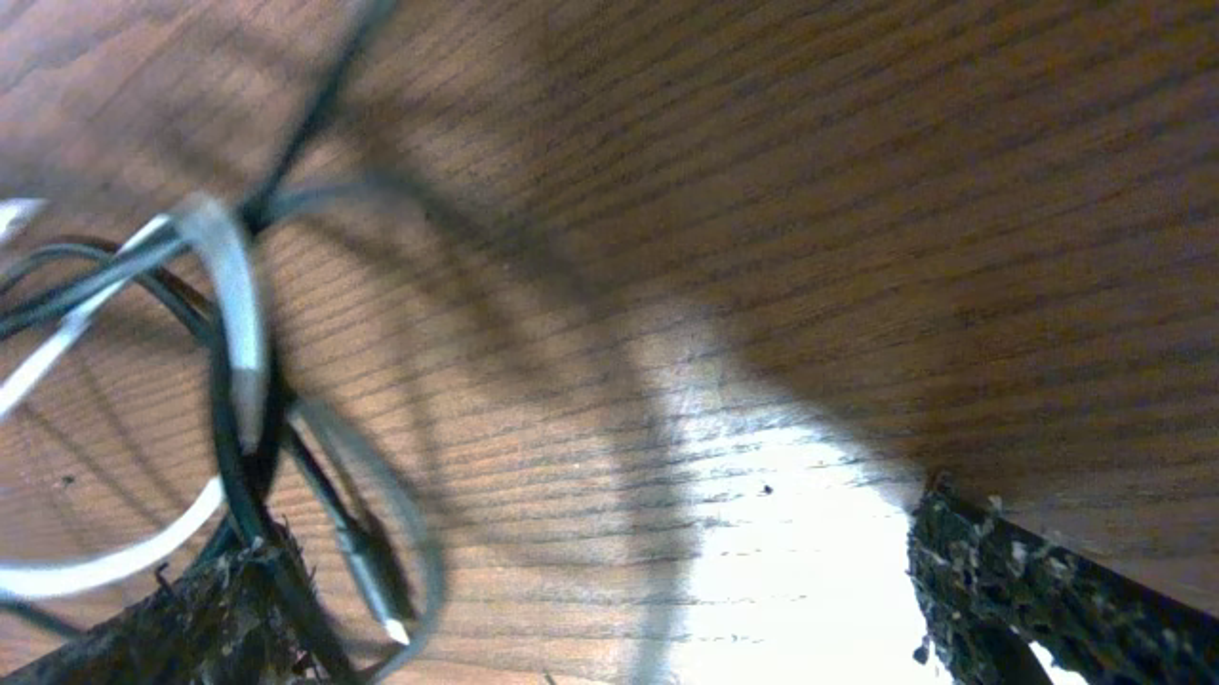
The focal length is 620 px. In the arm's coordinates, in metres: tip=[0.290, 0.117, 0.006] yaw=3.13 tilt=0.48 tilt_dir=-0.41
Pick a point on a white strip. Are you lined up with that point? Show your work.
White strip: at (31, 581)
Where the gripper would land: (656, 499)
Offset right in the picture ≈ -0.281 m
Offset up in the picture ≈ -0.109 m
Picture right, in the arm's axes = (cos(yaw), sin(yaw)) = (cos(3.13), sin(3.13)) = (-1.000, 0.012)
Picture up, in the arm's axes = (-sin(yaw), cos(yaw)) = (-0.012, -1.000)
Move = offset right × picture right + offset up × picture up = -0.281 × (-1.000, 0.012) + (-0.109) × (-0.012, -1.000) = (0.282, 0.106) m
Target = tip + move = (0.290, 0.117) + (0.282, 0.106) = (0.572, 0.223) m
Length of the move = √(0.282² + 0.106²) = 0.301 m
Lined up (within 0.02 m)? 0.301 ≥ 0.02, so no
